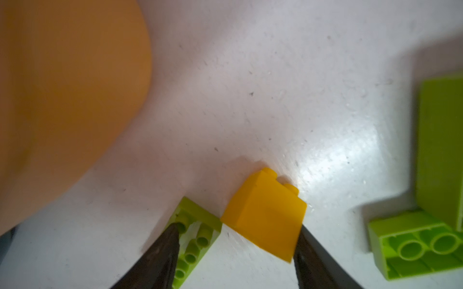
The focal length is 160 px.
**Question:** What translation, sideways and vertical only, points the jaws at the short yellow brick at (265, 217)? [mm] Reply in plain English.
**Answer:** In its own frame, the gripper should go toward the short yellow brick at (265, 217) by 17 millimetres to the right and 21 millimetres up.

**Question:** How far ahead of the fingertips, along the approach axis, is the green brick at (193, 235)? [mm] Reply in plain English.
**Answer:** The remaining forward travel before the fingers are even with the green brick at (193, 235) is 6 millimetres.

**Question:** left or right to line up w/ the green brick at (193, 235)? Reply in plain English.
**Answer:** Horizontally, the green brick at (193, 235) is offset from the gripper to the left.

